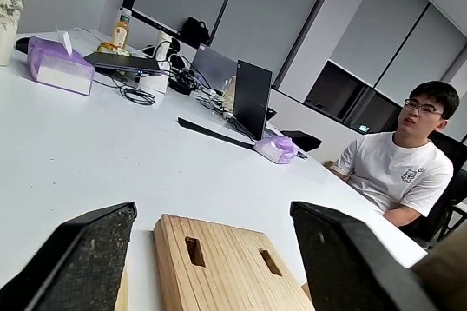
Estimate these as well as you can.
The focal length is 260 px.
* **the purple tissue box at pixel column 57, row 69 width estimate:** 7.5 centimetres
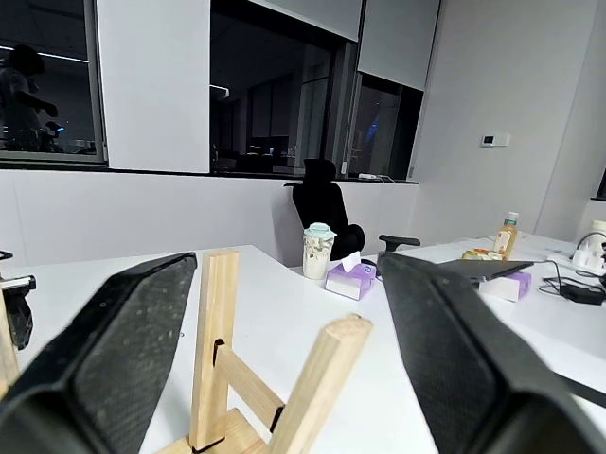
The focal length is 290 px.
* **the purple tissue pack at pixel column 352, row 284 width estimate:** 7.6 centimetres
